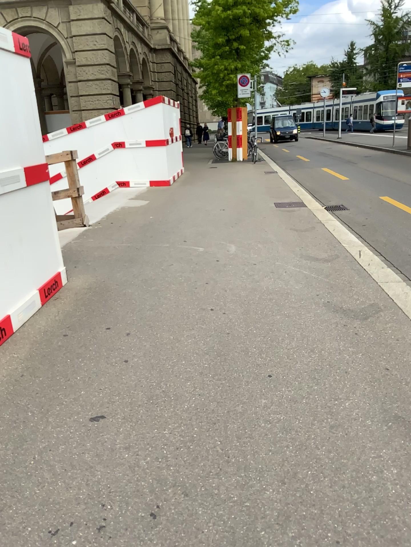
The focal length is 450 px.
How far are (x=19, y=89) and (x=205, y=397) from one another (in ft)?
9.08

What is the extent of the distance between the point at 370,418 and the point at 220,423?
2.42 feet

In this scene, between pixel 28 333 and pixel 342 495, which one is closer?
pixel 342 495

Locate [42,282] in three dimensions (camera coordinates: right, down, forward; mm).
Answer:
(-1385, 86, 3844)

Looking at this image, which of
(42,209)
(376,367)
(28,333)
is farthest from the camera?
(42,209)

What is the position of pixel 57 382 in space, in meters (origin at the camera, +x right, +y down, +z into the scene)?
(-0.86, 0.64, 2.62)

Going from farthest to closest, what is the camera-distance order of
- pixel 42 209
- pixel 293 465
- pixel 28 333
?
pixel 42 209 > pixel 28 333 > pixel 293 465

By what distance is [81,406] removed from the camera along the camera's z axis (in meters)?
2.39

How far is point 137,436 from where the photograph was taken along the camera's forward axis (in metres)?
2.15

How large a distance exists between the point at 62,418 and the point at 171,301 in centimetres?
160

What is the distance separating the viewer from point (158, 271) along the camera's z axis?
14.8 feet

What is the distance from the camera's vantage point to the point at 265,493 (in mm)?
1797

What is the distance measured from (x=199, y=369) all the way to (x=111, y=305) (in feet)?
4.15

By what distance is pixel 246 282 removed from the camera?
4.14 metres

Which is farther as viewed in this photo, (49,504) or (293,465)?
(293,465)

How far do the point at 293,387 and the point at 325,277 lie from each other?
1.90 metres

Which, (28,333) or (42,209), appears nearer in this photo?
(28,333)

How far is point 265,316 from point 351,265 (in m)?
1.58

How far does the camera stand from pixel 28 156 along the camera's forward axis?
3.65 meters

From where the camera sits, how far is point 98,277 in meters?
4.39

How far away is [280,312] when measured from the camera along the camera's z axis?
138 inches

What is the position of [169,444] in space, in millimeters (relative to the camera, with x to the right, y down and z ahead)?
(-171, 796, 2090)

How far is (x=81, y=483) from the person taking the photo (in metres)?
1.88
